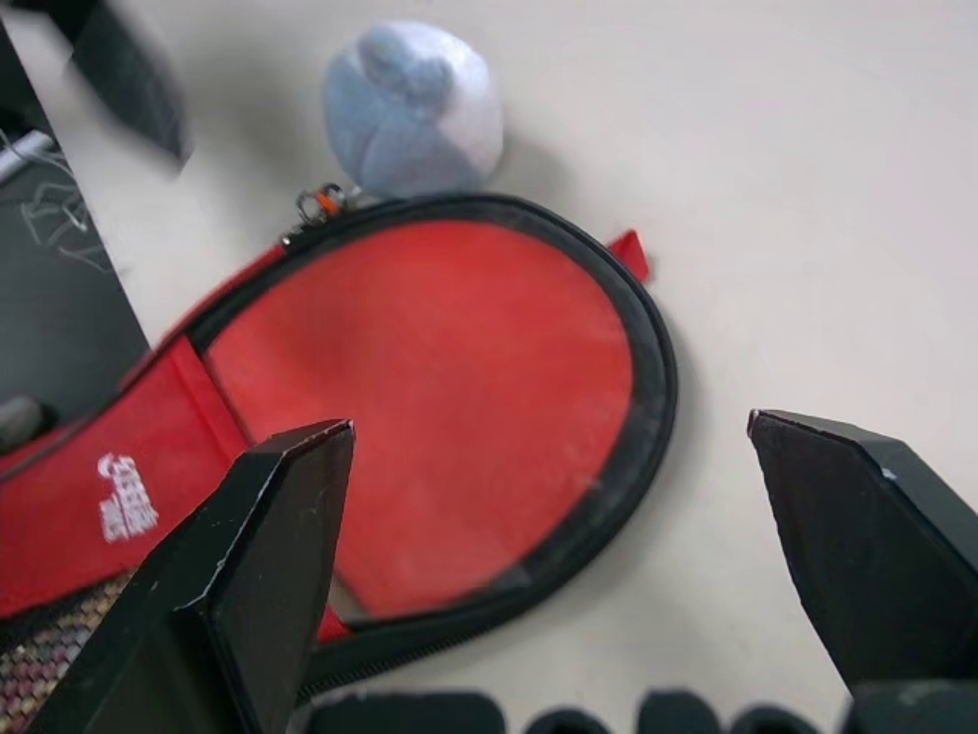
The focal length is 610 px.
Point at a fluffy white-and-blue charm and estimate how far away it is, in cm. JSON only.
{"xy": [413, 103], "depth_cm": 23.6}
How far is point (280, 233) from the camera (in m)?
0.270
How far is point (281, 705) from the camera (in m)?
0.069
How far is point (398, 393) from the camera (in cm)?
22.5
